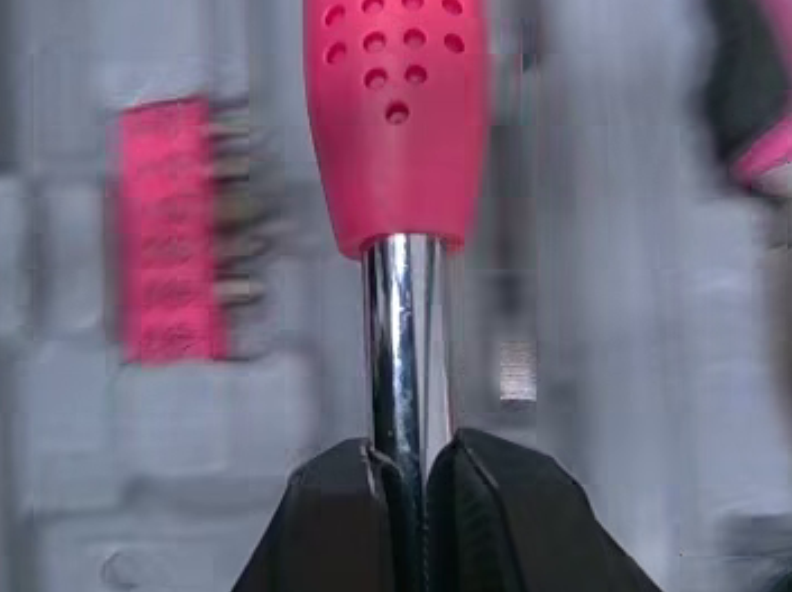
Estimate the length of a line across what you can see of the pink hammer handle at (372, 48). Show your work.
Actual span: about 2.2 cm
Endpoints: (304, 48), (487, 48)
Span in pixels = 487 - 304 = 183 px
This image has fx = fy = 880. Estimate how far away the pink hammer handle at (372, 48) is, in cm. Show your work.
Depth = focal length * actual span / span in pixels = 880 * 2.2 / 183 = 10.6 cm
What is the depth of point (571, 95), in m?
0.157
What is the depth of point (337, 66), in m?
0.103
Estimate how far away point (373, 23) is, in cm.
10.2
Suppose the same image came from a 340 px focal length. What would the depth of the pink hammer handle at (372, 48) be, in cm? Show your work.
Depth = focal length * actual span / span in pixels = 340 * 2.2 / 183 = 4.1 cm
